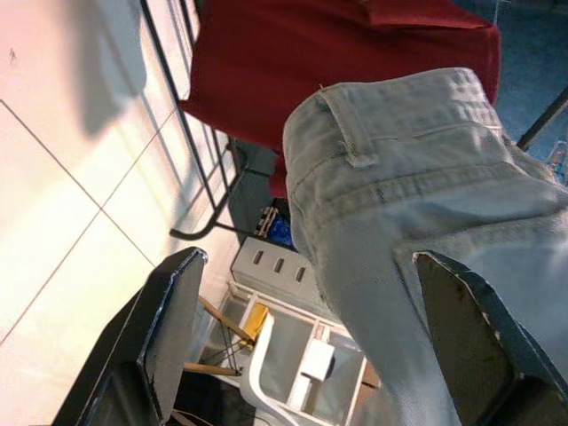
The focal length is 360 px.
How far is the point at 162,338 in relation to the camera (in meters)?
0.074

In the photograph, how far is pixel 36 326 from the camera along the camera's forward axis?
82.4 centimetres

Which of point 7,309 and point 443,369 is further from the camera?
point 7,309

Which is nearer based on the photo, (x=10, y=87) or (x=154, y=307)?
(x=154, y=307)

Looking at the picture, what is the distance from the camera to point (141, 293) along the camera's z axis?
8.2 centimetres

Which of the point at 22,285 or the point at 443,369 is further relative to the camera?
the point at 22,285

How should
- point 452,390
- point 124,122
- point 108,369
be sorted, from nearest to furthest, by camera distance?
point 108,369 < point 452,390 < point 124,122

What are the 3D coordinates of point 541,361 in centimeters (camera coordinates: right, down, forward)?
(4.9, 2.9, 6.9)

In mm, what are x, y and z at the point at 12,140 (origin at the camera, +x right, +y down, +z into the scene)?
(-504, -130, 660)

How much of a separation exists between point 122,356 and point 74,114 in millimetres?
843

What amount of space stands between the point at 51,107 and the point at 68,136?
69 millimetres

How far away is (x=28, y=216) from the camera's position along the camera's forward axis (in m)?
0.730

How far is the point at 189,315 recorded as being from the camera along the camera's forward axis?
0.096m

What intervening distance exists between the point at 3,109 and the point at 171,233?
747 mm

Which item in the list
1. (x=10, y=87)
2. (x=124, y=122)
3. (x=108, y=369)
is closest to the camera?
(x=108, y=369)

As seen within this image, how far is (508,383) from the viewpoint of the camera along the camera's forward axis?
0.065m

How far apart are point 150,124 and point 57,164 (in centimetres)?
28.9

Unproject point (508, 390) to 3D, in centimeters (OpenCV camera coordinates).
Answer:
(4.1, 3.3, 6.6)

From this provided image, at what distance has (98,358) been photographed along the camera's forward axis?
7.0 centimetres

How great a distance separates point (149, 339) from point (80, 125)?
2.795 ft

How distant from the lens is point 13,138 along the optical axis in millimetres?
661

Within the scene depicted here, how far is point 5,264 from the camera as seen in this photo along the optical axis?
716mm
